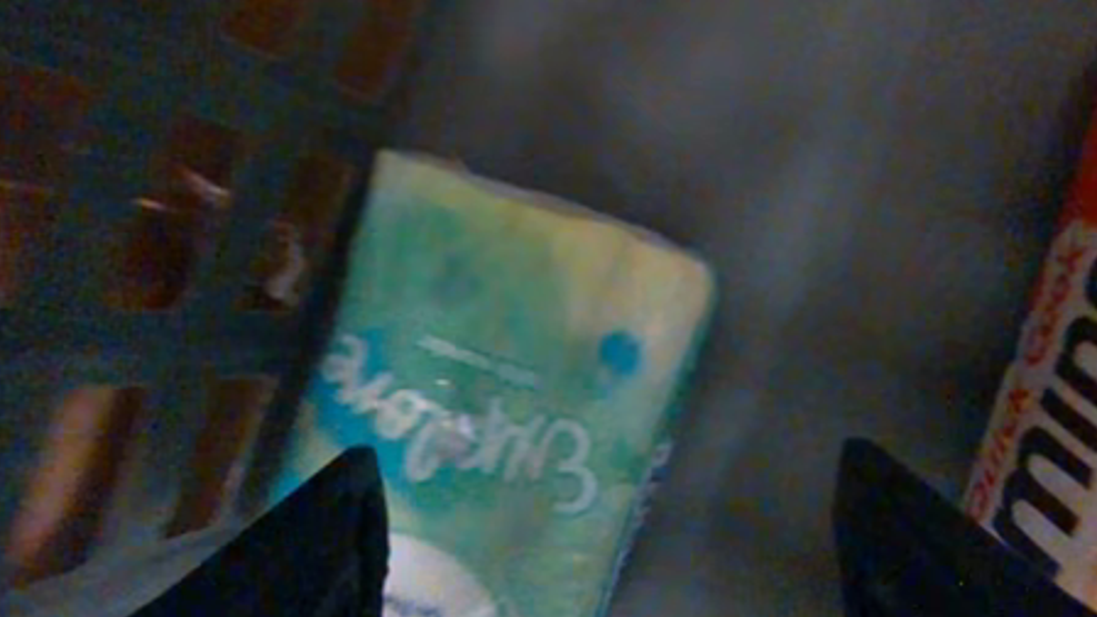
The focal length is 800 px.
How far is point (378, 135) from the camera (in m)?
0.140
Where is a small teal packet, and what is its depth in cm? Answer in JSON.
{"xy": [522, 314], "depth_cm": 11.8}
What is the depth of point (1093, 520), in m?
0.082
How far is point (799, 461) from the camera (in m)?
0.130
